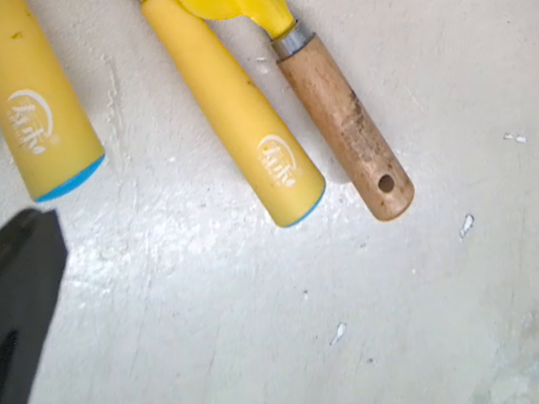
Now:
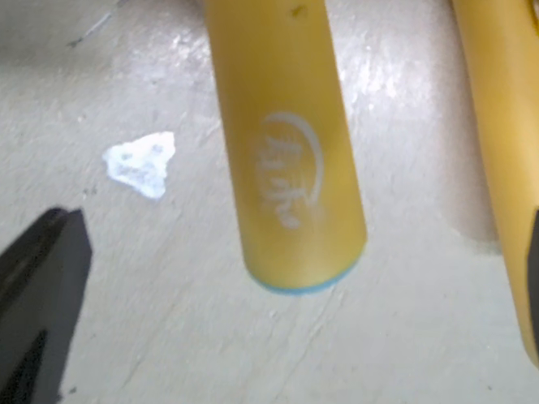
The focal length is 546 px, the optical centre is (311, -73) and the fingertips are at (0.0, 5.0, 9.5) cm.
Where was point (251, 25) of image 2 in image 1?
out of view
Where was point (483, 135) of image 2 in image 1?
[185, 85]
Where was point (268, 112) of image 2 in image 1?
[10, 94]
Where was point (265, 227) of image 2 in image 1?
[28, 160]
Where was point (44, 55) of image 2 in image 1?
out of view
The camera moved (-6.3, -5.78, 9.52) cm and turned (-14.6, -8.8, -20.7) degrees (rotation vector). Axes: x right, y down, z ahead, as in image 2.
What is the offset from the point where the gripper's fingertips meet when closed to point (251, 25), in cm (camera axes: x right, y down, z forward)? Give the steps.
Same point in image 1: out of view, so can't triangulate
Depth ≈ 9.6 cm
Right of the camera = (x - centre x) * depth / focal length = (251 - 311) * 9.6 / 546 = -1.1 cm
Down from the camera = (y - centre y) * depth / focal length = (25 - (-73)) * 9.6 / 546 = 1.7 cm
From the fingertips = (right, down, depth) - fingertips = (-1.1, 1.7, 9.6) - (0.0, 5.0, 9.5) = (-1.1, -3.3, 0.1) cm
Between the fingers? no
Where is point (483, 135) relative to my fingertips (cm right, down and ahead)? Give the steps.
Same point in image 1: (185, 85)
Lens distortion: small
With the camera's turn undone = (185, 85) rotated by (14.6, 8.8, 20.7) degrees = (252, -94)
Parallax in x = 252 - 483 = -231 px
Pixels from centre = 252 - 311 = -59 px
Depth = (focal length * move right - pixels from centre * move ahead) / parallax = (546 * (-6.3) - (-59) * 9.52) / (-231) = (-3439.8 - (-561.68)) / (-231) = -2878.12 / (-231) = 12.5 cm
Right of the camera ≈ 4.0 cm
Down from the camera ≈ 4.5 cm
From the fingertips = (right, down, depth) - fingertips = (4.0, 4.5, 12.5) - (0.0, 5.0, 9.5) = (4.0, -0.5, 3.0) cm
Between the fingers? no
